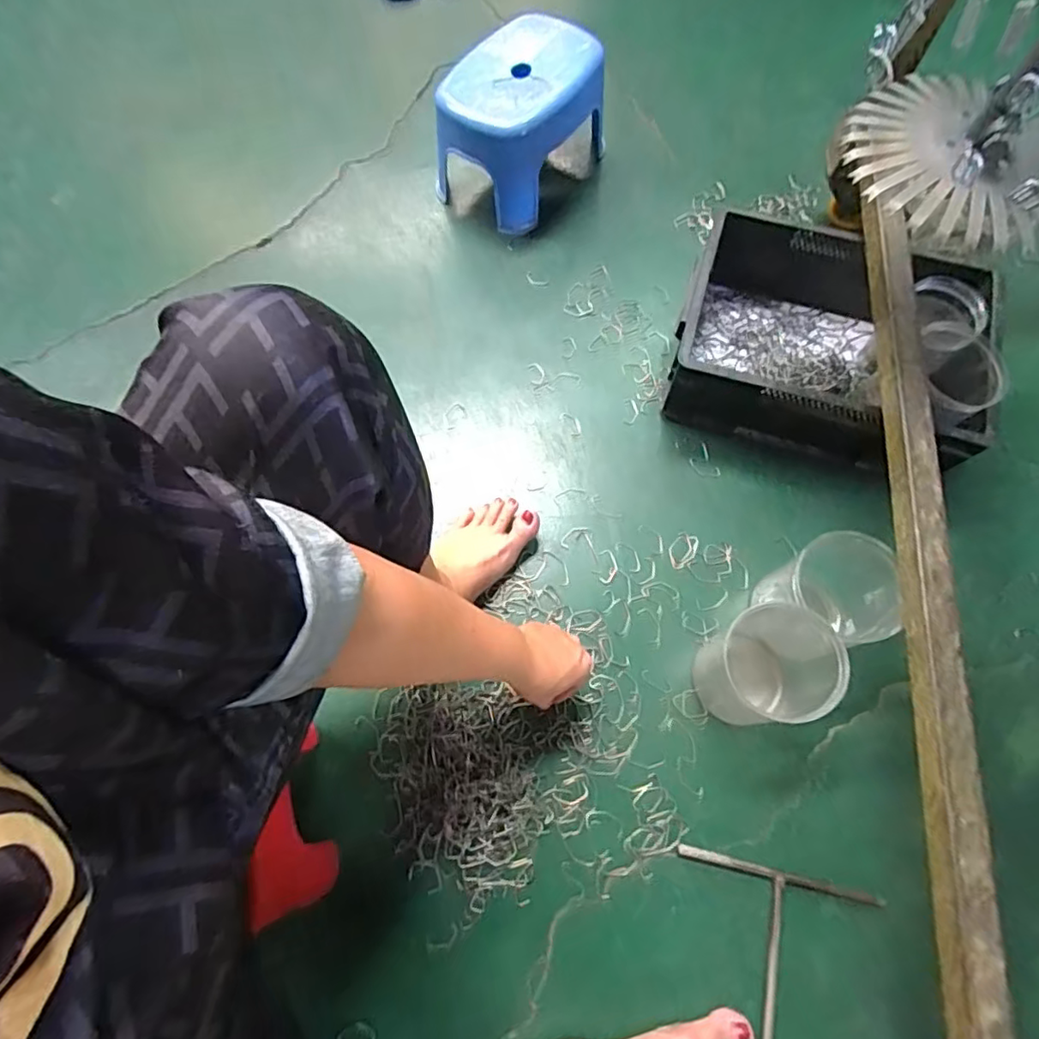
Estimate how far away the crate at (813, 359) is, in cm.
71.0
